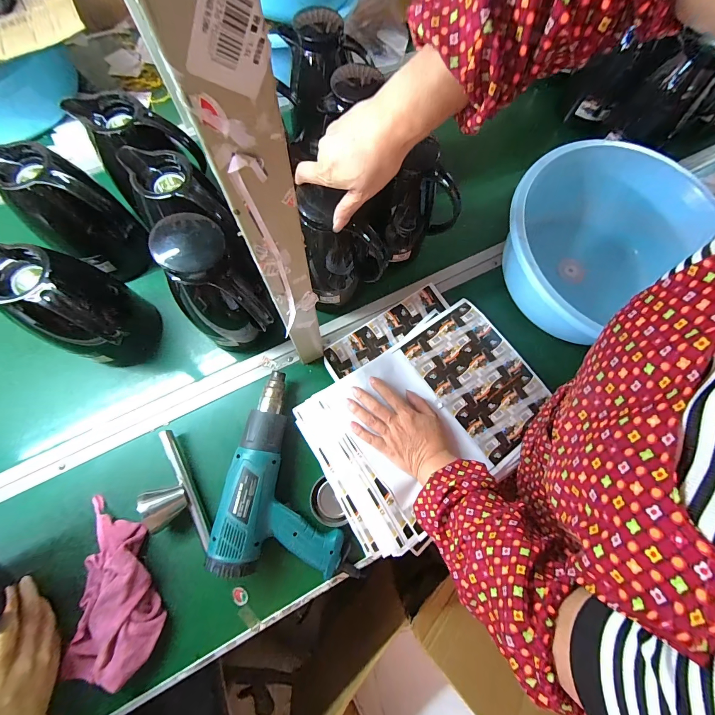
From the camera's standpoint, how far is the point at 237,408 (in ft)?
1.74

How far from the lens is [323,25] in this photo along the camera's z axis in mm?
522

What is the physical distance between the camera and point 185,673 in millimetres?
437

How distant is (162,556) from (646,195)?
104.2 cm

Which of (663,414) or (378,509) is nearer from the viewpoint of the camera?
(663,414)

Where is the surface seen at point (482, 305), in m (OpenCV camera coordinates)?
(0.242, -0.100, 0.618)

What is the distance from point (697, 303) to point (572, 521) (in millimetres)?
180

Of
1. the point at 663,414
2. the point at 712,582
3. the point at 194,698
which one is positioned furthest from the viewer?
the point at 194,698

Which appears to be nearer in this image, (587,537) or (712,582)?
(712,582)

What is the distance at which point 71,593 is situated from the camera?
1.448 ft

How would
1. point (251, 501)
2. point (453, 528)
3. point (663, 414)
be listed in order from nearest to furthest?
point (663, 414), point (453, 528), point (251, 501)

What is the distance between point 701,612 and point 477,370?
1.330 feet

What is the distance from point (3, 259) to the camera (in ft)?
1.26

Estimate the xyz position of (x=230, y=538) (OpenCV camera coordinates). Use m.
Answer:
(-0.167, 0.240, 0.420)

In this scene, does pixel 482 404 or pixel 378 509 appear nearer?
pixel 378 509

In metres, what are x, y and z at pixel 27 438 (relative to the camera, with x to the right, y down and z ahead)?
(-0.533, 0.130, 0.512)

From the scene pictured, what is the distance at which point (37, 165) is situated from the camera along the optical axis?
0.44m

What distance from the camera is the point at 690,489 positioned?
176 millimetres

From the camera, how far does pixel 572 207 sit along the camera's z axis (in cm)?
65.4

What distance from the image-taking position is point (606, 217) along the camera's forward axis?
0.65 m

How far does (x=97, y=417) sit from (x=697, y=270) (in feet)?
2.46

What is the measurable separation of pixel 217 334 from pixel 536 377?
537mm

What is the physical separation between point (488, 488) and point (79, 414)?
2.068 ft
